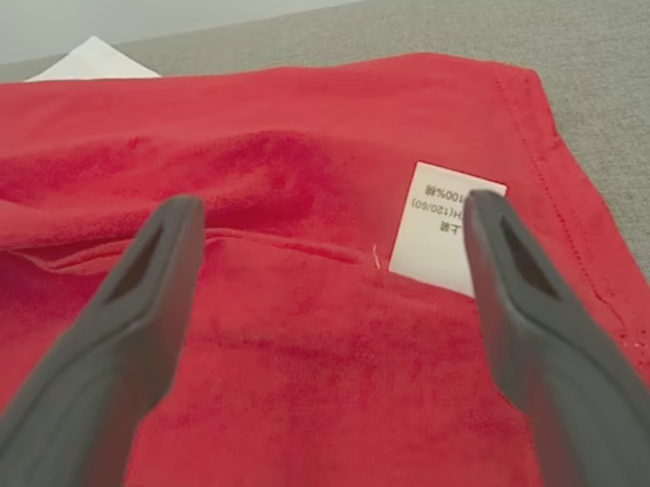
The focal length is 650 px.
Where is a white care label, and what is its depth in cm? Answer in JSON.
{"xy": [429, 256], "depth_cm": 18.1}
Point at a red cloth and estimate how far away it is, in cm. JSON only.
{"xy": [334, 427], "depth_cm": 17.4}
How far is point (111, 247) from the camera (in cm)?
20.2
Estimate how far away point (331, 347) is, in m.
0.179
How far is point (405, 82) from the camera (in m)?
0.272
